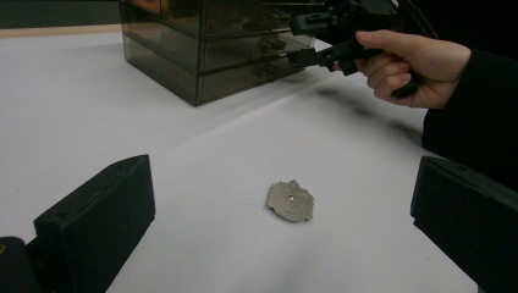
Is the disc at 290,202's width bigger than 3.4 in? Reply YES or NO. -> NO
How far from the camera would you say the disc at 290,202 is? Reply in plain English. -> The distance between the lens and the disc at 290,202 is 0.197 m.
